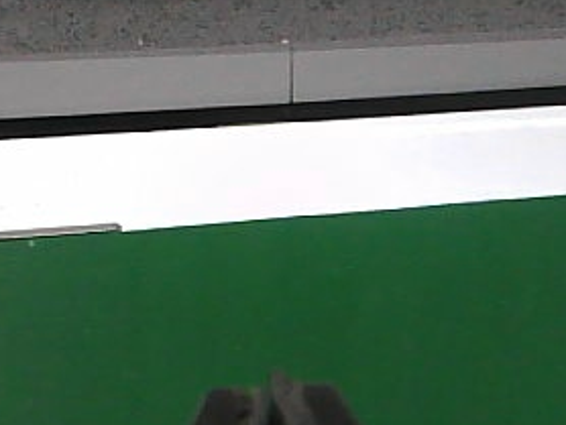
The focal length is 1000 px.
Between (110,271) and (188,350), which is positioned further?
(110,271)

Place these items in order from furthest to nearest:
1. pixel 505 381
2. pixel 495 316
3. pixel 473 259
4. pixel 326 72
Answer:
pixel 326 72, pixel 473 259, pixel 495 316, pixel 505 381

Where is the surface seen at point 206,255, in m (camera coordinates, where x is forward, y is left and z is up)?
(0.418, 0.032, -0.018)

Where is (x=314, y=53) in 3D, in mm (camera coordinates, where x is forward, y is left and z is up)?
(599, -19, 95)

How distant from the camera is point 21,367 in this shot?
1.202ft

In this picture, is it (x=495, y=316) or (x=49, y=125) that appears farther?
(x=49, y=125)

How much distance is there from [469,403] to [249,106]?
12.28 inches

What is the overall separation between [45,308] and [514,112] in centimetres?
34.9

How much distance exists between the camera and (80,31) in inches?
22.35

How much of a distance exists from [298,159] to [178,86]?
0.285ft

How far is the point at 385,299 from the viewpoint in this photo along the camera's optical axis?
15.61 inches

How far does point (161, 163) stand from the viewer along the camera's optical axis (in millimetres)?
585

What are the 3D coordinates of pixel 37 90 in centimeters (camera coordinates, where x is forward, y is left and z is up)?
(59.5, 14.7, 7.3)

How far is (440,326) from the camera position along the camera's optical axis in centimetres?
38.5

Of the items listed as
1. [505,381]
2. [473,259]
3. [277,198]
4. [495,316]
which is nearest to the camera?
[505,381]

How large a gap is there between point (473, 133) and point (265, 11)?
148 mm

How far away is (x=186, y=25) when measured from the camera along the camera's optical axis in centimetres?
57.4

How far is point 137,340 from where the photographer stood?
1.241 feet

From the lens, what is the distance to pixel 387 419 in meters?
0.349

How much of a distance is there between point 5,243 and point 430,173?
0.259m

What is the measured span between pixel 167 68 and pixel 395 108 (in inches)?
5.78

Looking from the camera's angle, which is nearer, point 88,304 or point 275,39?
point 88,304

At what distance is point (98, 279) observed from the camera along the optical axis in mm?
404
